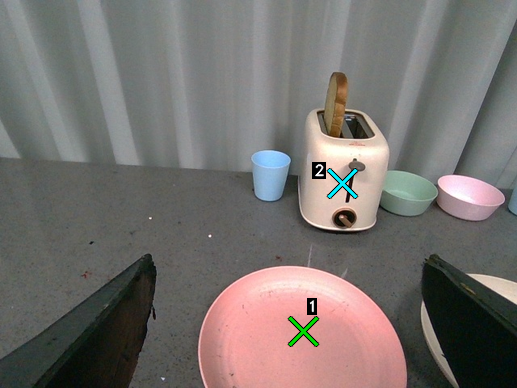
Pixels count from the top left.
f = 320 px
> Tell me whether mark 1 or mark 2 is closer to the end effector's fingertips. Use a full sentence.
Among mark 1 and mark 2, the end effector's fingertips are closer to mark 1.
